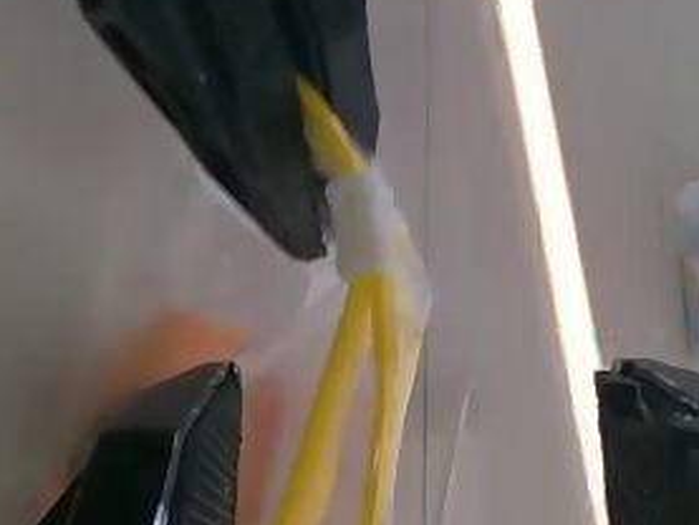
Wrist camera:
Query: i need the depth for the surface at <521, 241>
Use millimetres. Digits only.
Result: 398
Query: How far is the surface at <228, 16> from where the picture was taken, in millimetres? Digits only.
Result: 115
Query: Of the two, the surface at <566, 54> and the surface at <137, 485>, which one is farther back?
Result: surface at <566, 54>
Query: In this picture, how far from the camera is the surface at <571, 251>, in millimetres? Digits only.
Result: 422
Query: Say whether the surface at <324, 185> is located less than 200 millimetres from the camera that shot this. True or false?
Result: True.
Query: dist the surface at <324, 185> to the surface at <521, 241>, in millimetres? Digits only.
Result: 279
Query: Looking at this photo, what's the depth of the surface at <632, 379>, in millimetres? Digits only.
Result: 87
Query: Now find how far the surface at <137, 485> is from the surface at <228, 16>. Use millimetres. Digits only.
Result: 63
